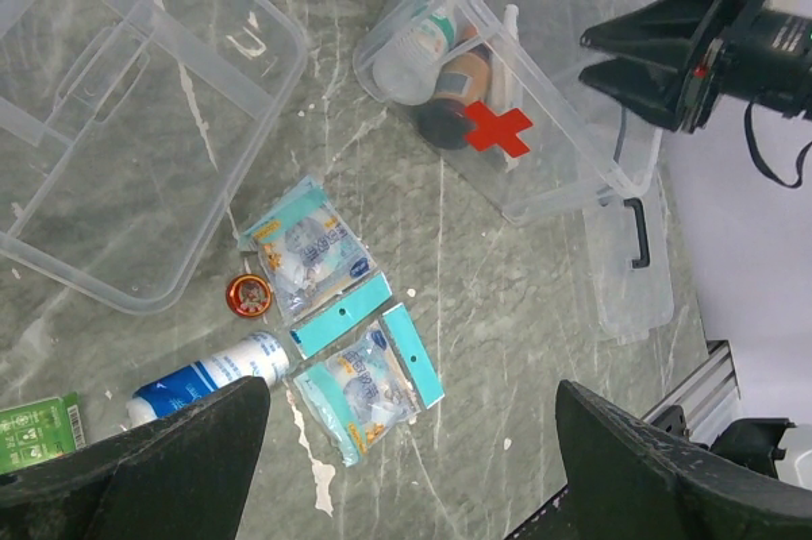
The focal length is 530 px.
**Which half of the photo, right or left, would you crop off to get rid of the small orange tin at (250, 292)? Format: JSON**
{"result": "left"}

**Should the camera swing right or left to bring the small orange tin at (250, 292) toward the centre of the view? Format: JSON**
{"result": "left"}

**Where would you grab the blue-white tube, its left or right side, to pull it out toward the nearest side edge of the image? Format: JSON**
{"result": "left"}

